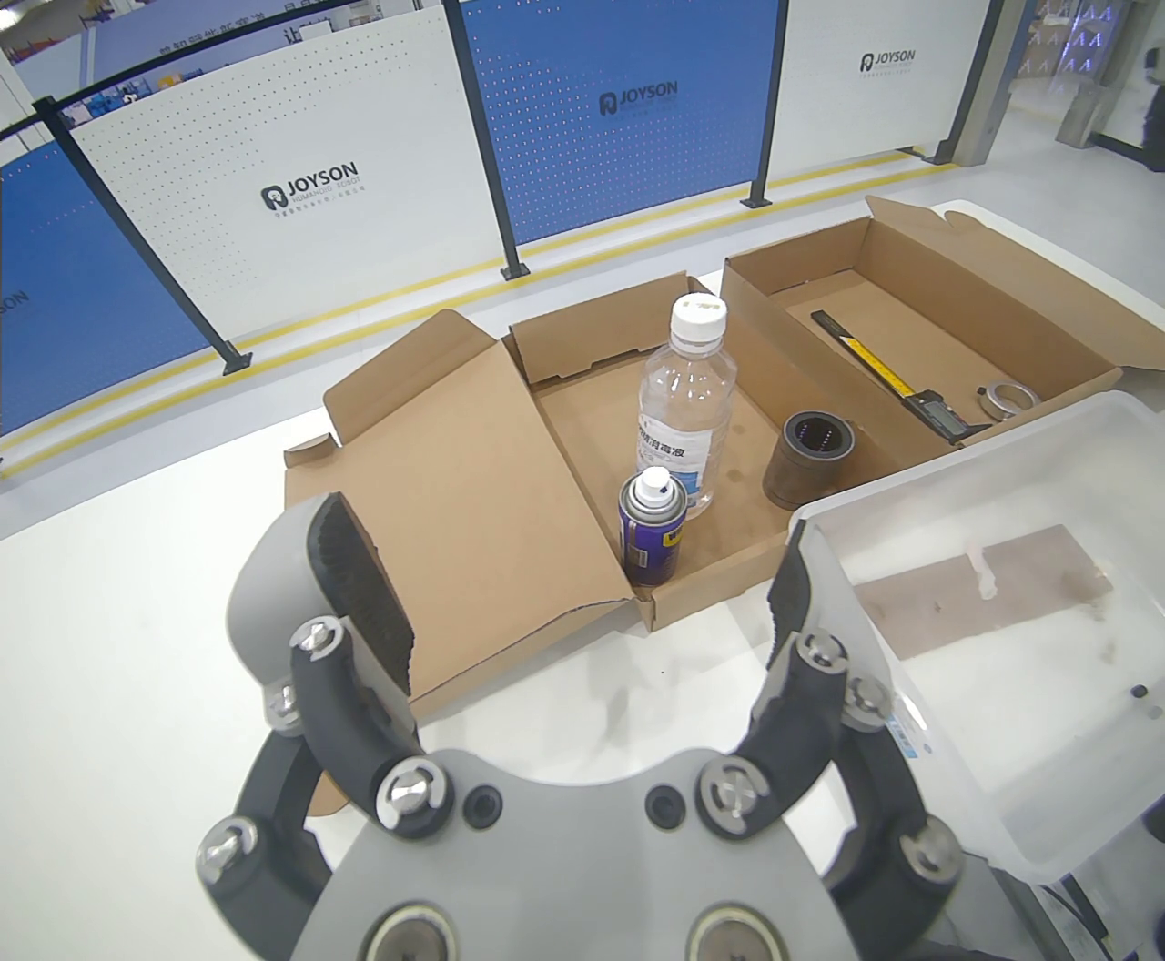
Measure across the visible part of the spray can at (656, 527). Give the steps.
Actual size ≈ 4.0 cm
Opposite edges: (620, 527), (683, 527)
Size in the image = 683 − 620 = 63 px
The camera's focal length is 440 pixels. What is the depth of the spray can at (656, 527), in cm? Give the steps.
Distance = focal length × actual size ÷ size in the image = 440 × 4.0 ÷ 63 = 27.9 cm
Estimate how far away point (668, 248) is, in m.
2.21
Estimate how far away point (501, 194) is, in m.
2.00
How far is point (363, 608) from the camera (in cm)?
10.4
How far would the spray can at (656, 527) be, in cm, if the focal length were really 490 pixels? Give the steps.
Distance = focal length × actual size ÷ size in the image = 490 × 4.0 ÷ 63 = 31.1 cm
